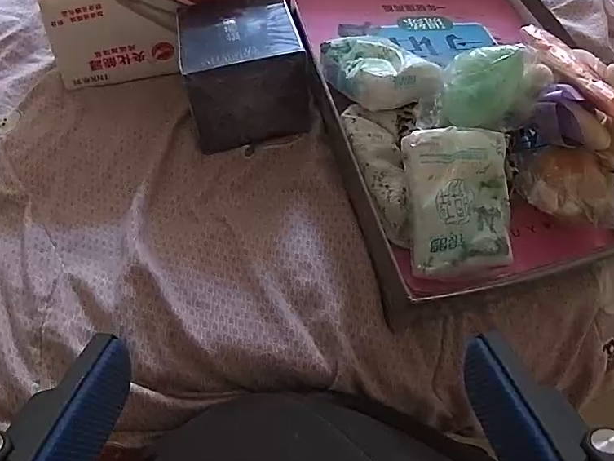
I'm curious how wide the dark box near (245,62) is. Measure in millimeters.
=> I'd put it at 73 mm.
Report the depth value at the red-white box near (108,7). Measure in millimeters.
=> Depth: 299 mm.
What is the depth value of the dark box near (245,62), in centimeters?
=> The depth is 28 cm.
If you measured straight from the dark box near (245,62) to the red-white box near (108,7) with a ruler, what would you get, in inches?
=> 4 in
